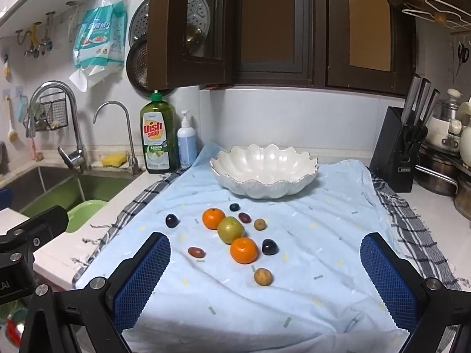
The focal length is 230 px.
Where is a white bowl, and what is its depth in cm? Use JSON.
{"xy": [271, 172], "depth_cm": 68.0}
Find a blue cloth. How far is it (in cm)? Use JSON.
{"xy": [321, 314], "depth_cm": 24.8}
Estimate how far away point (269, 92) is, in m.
0.693
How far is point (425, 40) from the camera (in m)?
0.590
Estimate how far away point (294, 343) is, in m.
0.210
